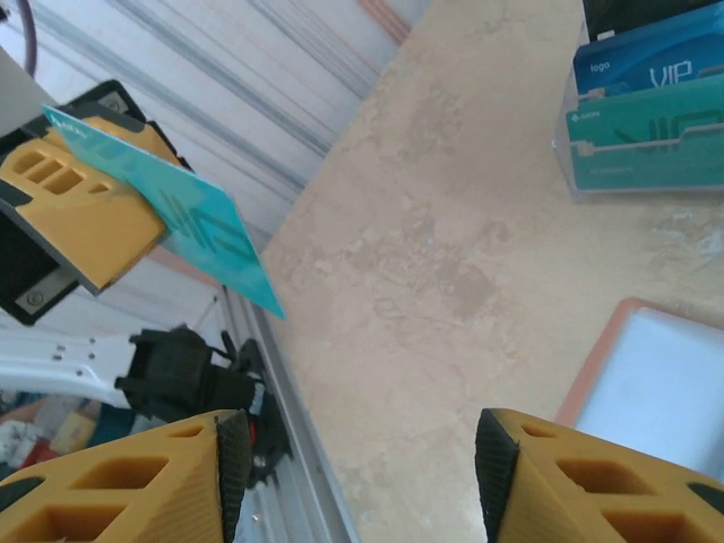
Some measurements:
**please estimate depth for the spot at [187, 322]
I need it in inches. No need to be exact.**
32 inches

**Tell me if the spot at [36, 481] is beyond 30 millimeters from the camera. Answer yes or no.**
yes

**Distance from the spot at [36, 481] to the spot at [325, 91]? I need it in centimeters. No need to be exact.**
73 centimeters

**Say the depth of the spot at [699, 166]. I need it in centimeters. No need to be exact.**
25 centimeters

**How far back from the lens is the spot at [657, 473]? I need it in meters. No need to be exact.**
0.06 meters

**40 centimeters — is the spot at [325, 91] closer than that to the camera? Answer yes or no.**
no

